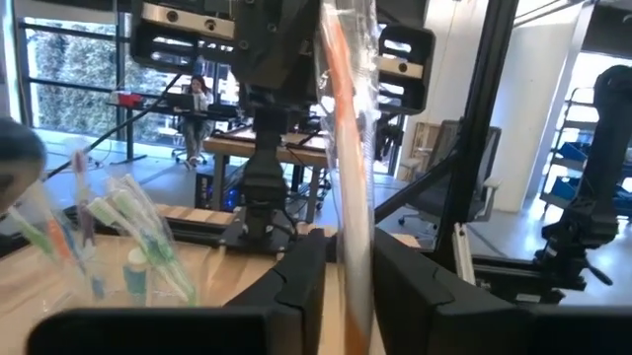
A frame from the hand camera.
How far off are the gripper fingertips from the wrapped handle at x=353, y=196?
Something like 2 cm.
